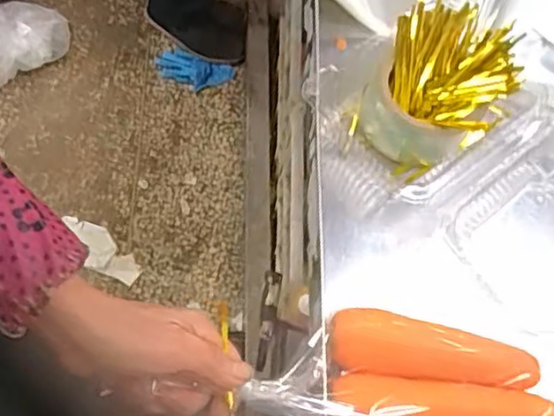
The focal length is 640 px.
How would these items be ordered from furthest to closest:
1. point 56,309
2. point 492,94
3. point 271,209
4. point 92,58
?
1. point 92,58
2. point 271,209
3. point 492,94
4. point 56,309

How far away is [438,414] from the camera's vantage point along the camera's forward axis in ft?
1.557

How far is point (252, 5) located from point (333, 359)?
1.201 metres

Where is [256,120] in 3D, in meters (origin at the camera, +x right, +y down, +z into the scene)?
(-0.052, -0.206, 1.521)

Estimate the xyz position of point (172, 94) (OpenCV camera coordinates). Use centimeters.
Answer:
(-25.4, -27.4, 152.9)

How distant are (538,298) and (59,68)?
4.138ft

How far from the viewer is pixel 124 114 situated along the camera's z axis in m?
1.504

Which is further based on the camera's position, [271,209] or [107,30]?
[107,30]

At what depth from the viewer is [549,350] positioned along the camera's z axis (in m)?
0.557

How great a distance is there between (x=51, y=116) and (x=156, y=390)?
118.4 cm

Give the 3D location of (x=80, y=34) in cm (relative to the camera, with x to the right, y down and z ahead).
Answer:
(-48.8, -42.9, 154.9)

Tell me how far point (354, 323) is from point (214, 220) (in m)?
0.964

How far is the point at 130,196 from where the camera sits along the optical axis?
56.61 inches

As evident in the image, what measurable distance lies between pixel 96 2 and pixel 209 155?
20.09 inches

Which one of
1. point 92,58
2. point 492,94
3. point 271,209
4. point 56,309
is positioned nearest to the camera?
point 56,309

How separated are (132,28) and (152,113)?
0.239 m

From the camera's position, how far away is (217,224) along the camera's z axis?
143.5 cm

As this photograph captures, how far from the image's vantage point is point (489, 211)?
0.570 m

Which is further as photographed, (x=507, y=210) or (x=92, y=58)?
(x=92, y=58)

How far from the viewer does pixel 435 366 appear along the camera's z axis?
0.490 meters

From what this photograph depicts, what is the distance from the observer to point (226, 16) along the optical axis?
1559 millimetres

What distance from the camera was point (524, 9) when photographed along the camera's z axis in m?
0.635

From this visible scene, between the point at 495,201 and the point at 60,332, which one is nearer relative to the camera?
the point at 60,332
